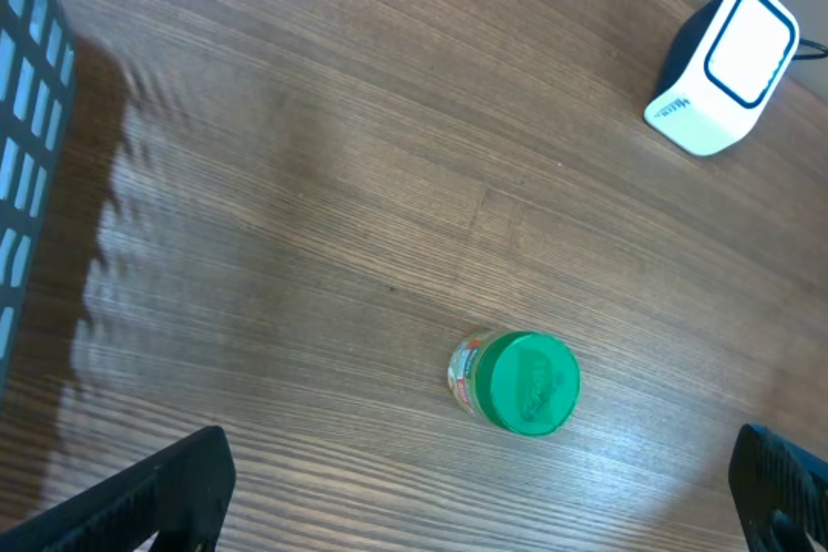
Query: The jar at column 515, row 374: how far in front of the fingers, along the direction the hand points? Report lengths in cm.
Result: 18.0cm more.
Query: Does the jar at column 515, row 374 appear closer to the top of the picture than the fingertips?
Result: Yes.
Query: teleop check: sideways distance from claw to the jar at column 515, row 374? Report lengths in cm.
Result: Something like 2.0cm to the right.
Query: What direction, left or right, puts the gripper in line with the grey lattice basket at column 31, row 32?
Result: Hmm, left.
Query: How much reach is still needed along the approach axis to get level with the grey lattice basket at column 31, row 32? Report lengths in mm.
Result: Around 175mm forward.
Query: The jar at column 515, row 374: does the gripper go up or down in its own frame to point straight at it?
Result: Move the gripper down.
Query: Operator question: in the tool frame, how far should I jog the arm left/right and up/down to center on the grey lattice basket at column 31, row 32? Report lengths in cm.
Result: Move 20.2cm to the left and 7.3cm up.
